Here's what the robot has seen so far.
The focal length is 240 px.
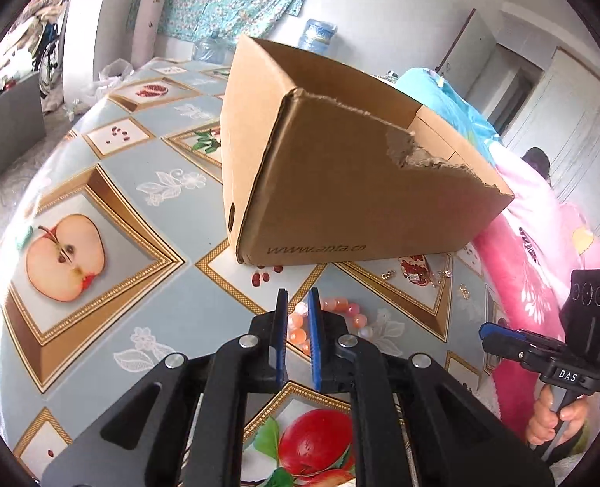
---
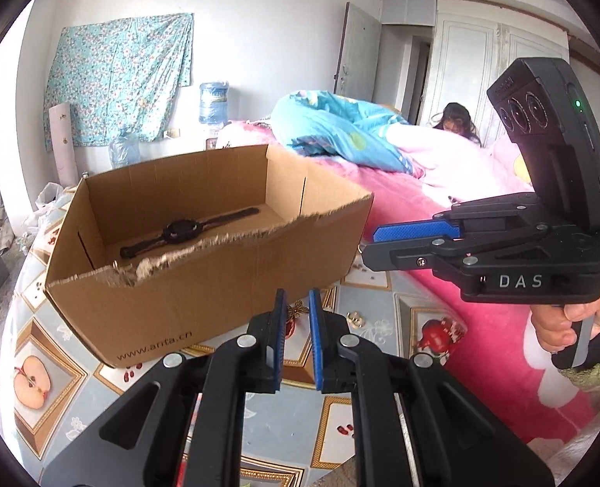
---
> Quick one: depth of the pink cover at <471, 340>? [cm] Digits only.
22.5
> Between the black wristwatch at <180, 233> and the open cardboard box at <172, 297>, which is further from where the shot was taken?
black wristwatch
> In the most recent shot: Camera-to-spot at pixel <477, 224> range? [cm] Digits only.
13.0
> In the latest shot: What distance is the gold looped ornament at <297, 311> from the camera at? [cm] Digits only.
25.0
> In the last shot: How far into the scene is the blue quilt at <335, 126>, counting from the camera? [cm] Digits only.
52.5
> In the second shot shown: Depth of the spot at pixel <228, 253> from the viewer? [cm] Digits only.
16.1
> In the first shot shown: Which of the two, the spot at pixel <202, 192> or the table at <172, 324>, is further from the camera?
spot at pixel <202, 192>
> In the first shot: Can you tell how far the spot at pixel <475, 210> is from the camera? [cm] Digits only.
18.3
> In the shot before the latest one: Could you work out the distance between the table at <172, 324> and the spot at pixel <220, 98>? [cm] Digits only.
32.9
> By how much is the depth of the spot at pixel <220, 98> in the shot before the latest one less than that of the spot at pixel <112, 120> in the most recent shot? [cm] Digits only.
101.3
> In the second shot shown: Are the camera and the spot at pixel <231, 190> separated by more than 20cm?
Yes.
